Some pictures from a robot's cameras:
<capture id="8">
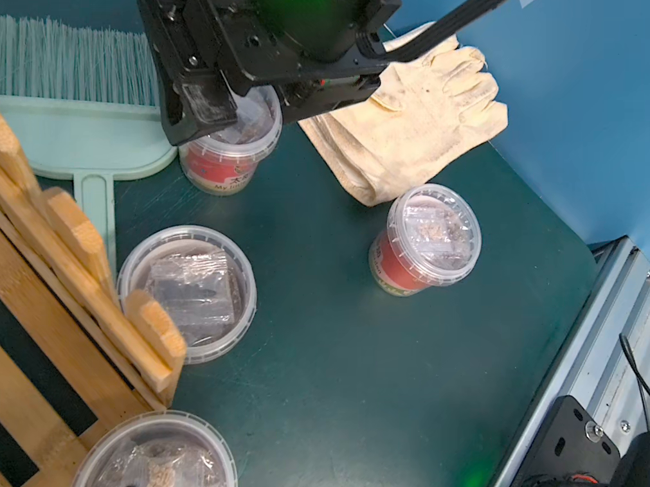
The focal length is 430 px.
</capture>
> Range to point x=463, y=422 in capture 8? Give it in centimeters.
Around 31.9 centimetres.
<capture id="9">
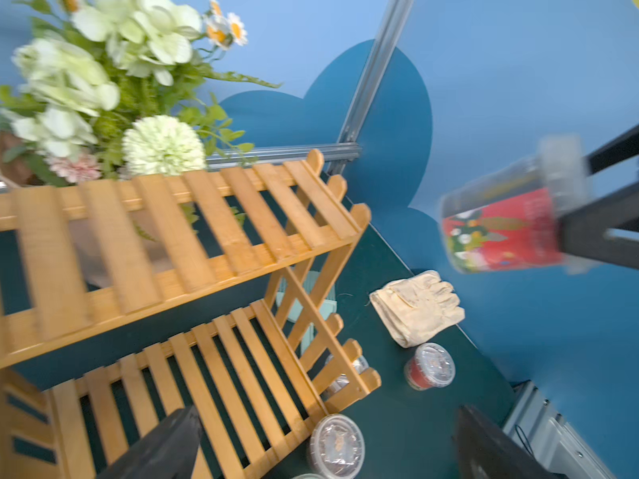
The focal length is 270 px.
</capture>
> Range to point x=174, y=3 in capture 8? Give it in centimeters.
I'd say 20.0 centimetres.
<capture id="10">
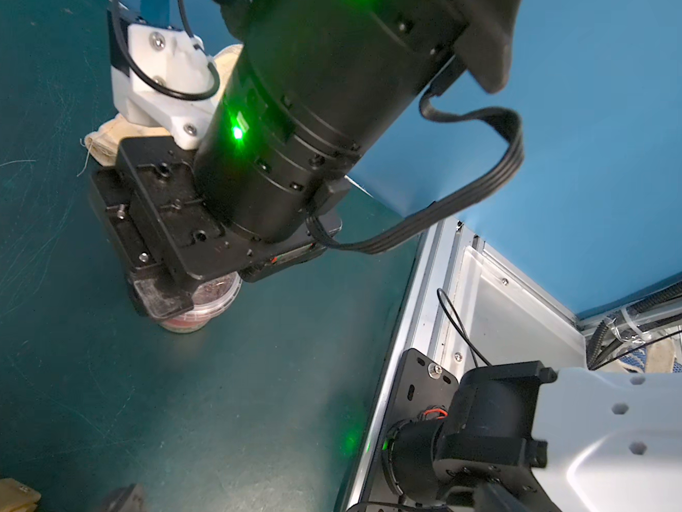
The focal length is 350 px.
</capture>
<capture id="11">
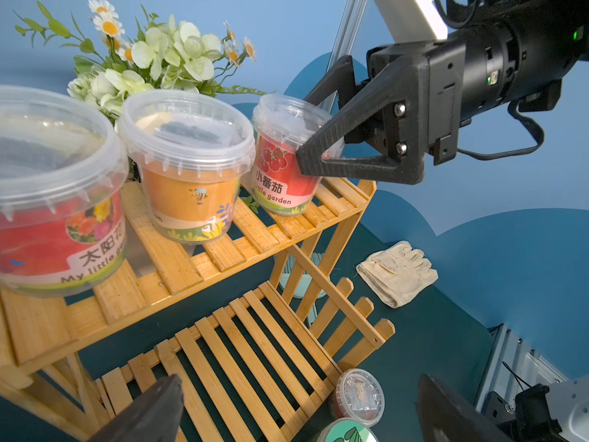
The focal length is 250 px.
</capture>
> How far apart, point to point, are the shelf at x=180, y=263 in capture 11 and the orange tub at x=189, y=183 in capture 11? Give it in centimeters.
About 5.0 centimetres.
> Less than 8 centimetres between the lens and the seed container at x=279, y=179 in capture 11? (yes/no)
no
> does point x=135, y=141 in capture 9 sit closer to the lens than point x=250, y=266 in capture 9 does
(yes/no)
no
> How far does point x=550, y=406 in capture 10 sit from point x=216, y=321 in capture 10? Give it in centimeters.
It's about 23.4 centimetres.
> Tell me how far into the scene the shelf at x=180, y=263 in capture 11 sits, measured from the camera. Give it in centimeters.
Roughly 15.3 centimetres from the viewpoint.
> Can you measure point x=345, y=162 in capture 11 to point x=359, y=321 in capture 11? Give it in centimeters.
Just about 23.5 centimetres.
